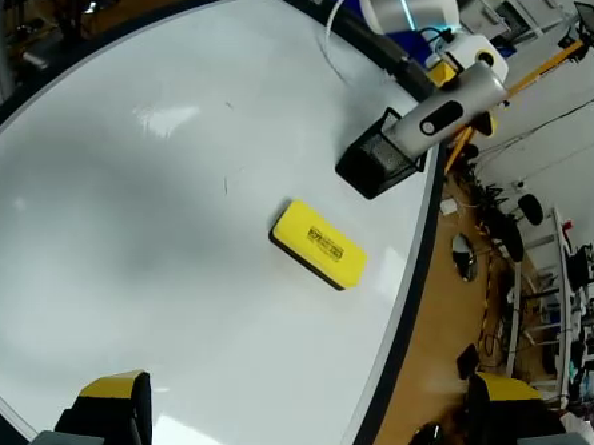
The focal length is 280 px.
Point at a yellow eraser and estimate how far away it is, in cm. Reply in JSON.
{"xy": [301, 230], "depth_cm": 29.0}
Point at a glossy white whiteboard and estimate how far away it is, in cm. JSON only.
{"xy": [96, 246], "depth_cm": 20.9}
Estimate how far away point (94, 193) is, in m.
0.217
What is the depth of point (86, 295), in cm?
19.3
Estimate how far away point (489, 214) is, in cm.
204.9
